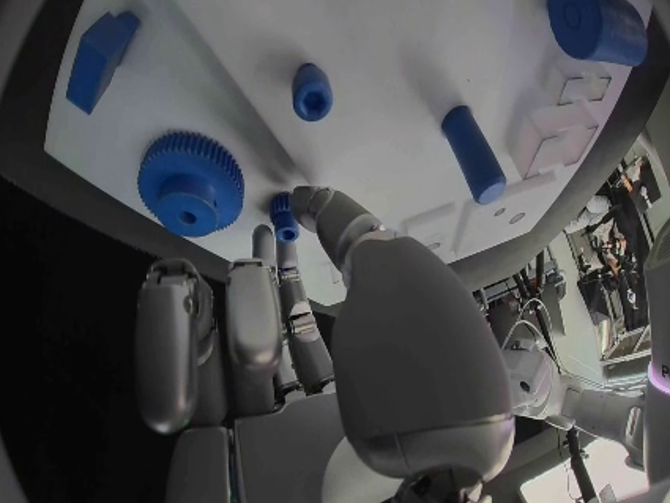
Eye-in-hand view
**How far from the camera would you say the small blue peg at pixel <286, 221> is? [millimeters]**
It's roughly 128 mm from the lens.

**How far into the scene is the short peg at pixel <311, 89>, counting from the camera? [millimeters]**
Depth: 55 mm.

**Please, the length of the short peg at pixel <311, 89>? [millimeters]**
Somewhere around 18 mm.

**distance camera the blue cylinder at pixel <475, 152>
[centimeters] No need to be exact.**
Looks like 7 cm.

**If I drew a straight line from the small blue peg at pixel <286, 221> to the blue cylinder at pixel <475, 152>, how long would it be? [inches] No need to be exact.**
Best guess: 4 in.

